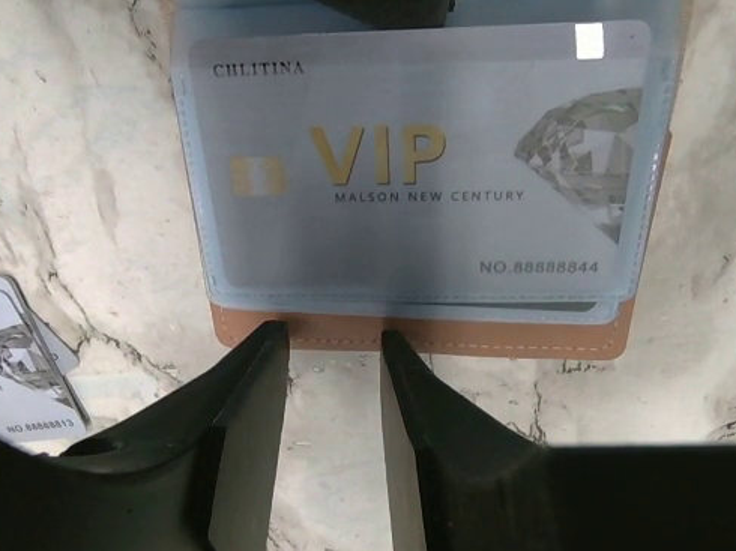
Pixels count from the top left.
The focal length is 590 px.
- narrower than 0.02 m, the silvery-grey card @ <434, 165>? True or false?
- false
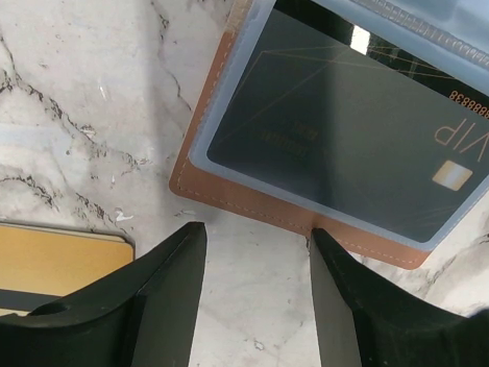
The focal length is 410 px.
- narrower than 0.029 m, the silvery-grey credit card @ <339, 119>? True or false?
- false
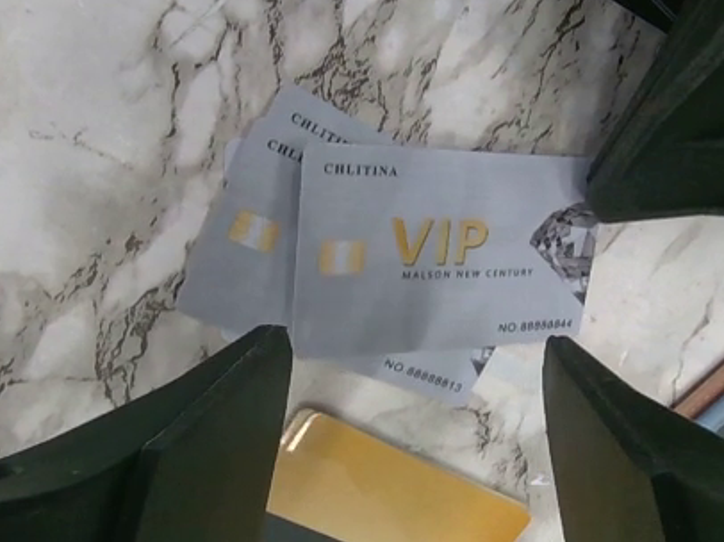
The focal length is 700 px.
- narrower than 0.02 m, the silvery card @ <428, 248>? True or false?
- false
